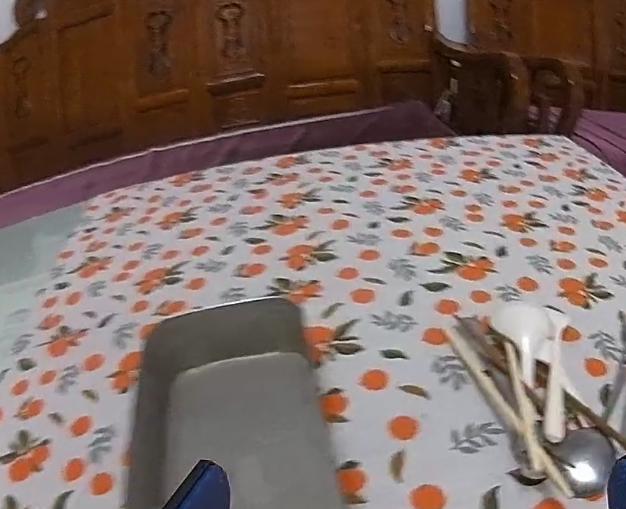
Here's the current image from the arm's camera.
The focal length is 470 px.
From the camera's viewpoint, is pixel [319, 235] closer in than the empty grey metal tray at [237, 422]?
nope
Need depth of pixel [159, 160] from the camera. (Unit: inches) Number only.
47.0
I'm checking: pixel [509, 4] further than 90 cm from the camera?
yep
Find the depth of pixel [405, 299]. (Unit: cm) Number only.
41.4
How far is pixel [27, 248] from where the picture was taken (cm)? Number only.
64.1
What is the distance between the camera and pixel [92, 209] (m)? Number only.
0.705
